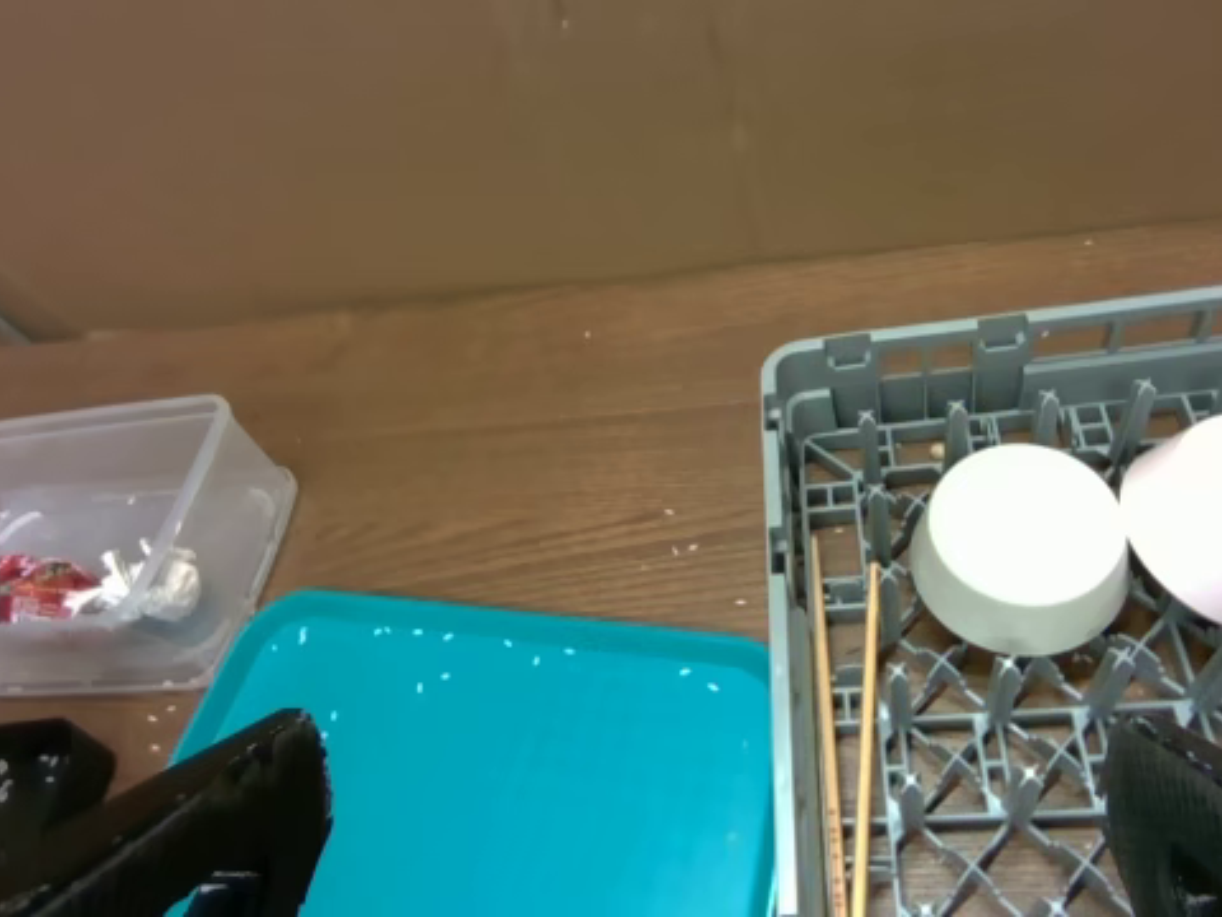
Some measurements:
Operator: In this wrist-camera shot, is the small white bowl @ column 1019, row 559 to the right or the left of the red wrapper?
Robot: right
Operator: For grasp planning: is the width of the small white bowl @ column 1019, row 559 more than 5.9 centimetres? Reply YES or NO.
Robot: YES
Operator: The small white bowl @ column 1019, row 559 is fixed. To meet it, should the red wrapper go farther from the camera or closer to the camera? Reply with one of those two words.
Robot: closer
